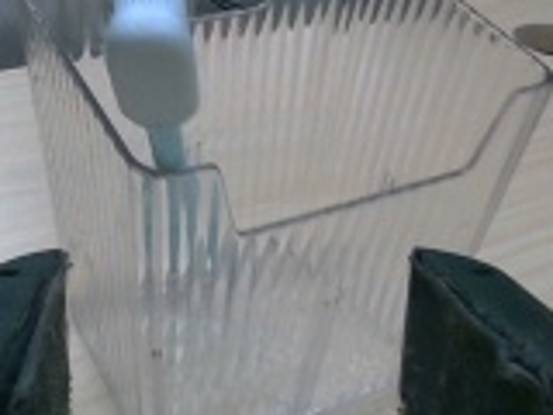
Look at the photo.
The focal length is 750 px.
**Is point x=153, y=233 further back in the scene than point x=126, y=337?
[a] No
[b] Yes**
a

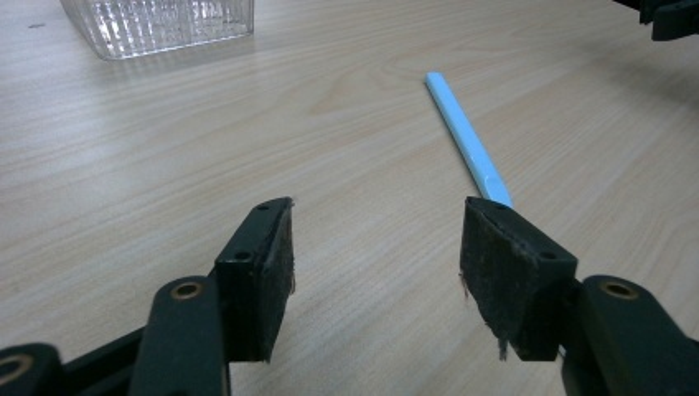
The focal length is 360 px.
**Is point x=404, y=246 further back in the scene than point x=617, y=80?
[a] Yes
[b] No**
b

